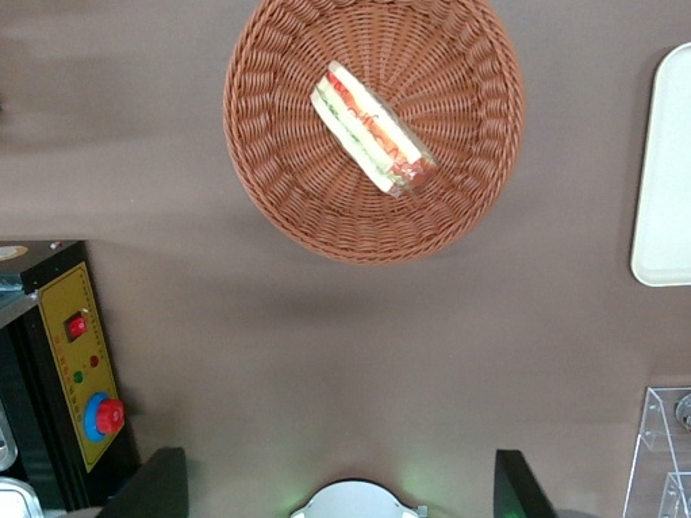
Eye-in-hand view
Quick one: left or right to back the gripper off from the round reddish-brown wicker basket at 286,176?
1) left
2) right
2)
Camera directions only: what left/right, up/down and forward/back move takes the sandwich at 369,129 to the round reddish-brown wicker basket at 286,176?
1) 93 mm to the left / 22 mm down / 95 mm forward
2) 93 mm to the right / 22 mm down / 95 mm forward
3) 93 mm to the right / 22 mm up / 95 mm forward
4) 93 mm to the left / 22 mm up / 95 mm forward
1)
